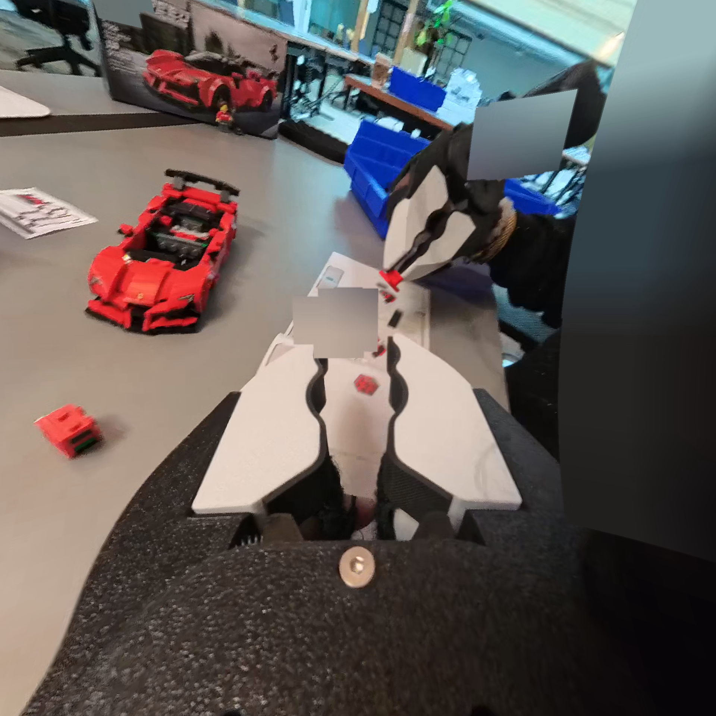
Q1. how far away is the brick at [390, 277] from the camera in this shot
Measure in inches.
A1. The brick at [390, 277] sits about 9.2 in away.

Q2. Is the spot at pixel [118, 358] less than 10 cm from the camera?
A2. no

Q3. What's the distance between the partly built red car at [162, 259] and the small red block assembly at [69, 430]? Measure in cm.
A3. Straight line: 13.5 cm.

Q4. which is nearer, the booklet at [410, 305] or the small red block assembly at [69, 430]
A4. The closer one is the small red block assembly.

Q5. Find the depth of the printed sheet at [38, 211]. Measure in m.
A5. I'd estimate 0.243 m.

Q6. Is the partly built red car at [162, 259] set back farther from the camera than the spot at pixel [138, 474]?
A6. yes

